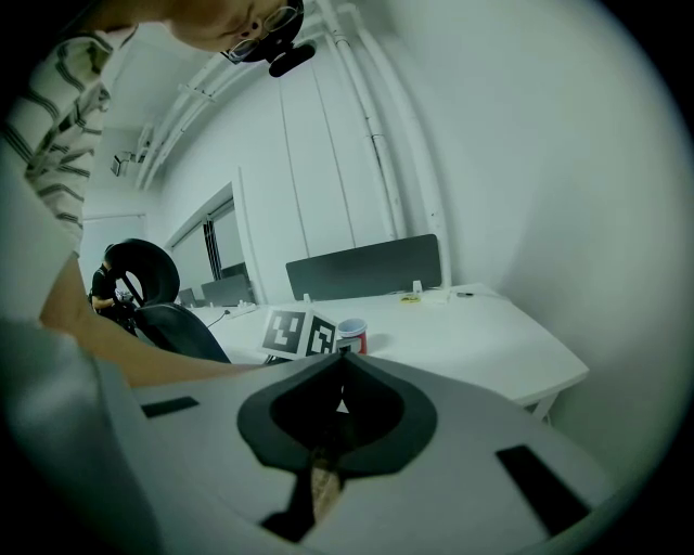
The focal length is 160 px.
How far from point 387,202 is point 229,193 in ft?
4.545

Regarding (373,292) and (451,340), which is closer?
(451,340)

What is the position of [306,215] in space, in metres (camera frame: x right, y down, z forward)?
(-0.227, -0.379, 0.948)

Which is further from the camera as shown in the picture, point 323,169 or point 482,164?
point 323,169

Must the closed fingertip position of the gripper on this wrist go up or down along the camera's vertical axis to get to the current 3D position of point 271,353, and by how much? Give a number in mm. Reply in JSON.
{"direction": "down", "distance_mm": 35}

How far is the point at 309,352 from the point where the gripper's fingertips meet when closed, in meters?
0.083

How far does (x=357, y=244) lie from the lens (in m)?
0.888

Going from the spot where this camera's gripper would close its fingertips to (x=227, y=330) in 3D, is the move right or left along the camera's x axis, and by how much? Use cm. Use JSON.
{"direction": "left", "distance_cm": 60.1}

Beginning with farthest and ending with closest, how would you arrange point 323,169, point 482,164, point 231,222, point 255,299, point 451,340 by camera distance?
point 231,222 → point 255,299 → point 323,169 → point 482,164 → point 451,340

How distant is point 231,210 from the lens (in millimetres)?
1343

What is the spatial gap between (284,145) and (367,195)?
26.72 inches

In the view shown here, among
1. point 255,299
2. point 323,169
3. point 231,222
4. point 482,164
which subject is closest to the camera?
point 482,164

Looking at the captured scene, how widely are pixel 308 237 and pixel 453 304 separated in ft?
2.710

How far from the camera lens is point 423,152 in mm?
605

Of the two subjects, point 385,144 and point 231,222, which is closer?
point 385,144

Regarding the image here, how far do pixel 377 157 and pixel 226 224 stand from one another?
151.7 centimetres

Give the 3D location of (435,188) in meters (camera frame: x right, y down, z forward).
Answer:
(0.404, -0.400, 0.628)

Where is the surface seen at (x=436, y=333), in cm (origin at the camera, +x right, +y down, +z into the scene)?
(24.6, 14.7, 39.7)

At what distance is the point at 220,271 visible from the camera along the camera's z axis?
5.152 feet

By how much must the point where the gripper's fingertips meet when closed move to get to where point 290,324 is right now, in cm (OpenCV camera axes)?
(-5.8, 0.3, 8.3)

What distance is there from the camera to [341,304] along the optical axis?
0.802m

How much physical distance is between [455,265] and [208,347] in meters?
0.978

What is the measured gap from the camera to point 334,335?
223mm

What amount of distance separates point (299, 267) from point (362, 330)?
613 millimetres

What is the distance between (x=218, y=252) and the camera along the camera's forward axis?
60.11 inches

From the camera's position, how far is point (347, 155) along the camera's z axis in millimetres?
786

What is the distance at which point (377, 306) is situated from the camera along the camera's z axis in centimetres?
68.1
